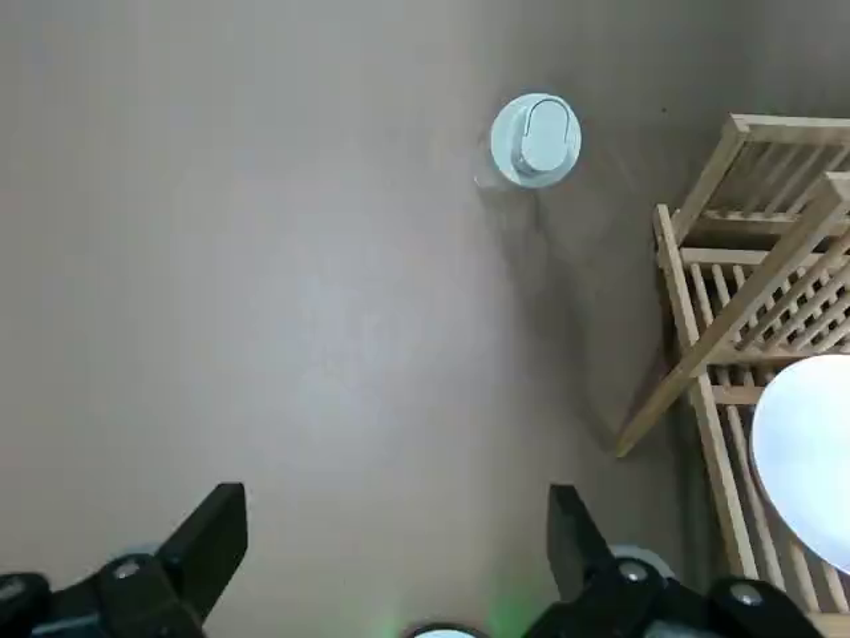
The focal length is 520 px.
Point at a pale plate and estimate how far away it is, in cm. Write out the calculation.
Pixel: (810, 447)
Edge pixels: (799, 362), (799, 540)
Span in the image = 540 - 362 = 178 px
Physical span ≈ 14.9 cm
Depth = focal length · physical span / span in the image = 520 · 14.9 / 178 = 43.5 cm
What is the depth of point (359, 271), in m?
0.595
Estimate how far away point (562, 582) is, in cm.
12.2
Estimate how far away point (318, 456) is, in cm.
64.8
